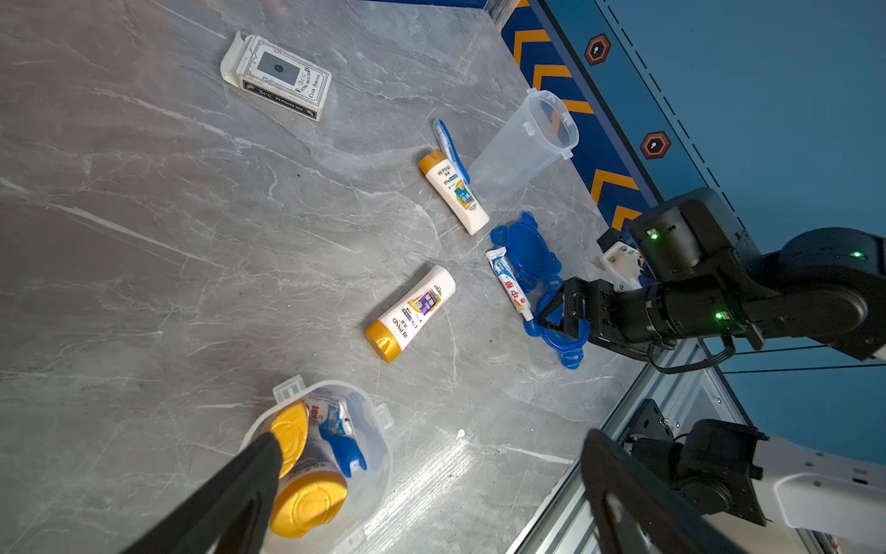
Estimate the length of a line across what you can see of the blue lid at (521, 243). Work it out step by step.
True span ≈ 8.6 cm
Opposite edges: (510, 225), (541, 277)
Apparent span = √((541 − 510)² + (277 − 225)²) = 61 px
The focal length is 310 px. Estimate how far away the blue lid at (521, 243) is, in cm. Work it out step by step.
Depth = focal length × true span / apparent span = 310 × 8.6 / 61 = 43.7 cm
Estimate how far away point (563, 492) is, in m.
0.387
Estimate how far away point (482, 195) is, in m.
0.470
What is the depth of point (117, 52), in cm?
31.0
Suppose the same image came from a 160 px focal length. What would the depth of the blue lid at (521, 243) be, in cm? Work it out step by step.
Depth = focal length × true span / apparent span = 160 × 8.6 / 61 = 22.6 cm
